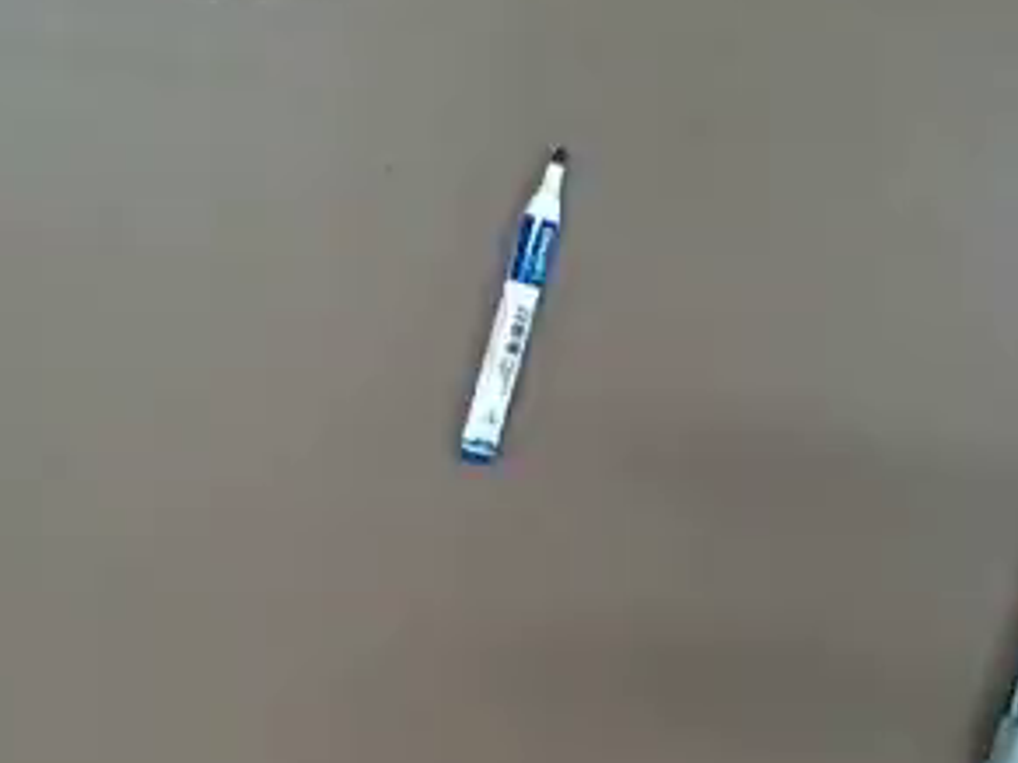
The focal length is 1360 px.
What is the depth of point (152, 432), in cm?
59.6
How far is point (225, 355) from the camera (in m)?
0.590
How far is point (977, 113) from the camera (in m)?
0.579
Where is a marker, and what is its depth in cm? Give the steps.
Location: (540, 222)
Edges: (476, 459), (561, 152)
Size in the image = sqrt((561 - 476)^2 + (459 - 152)^2) = 319 px
Actual size ≈ 13.5 cm
Depth = focal length * actual size / size in the image = 1360 * 13.5 / 319 = 57.6 cm
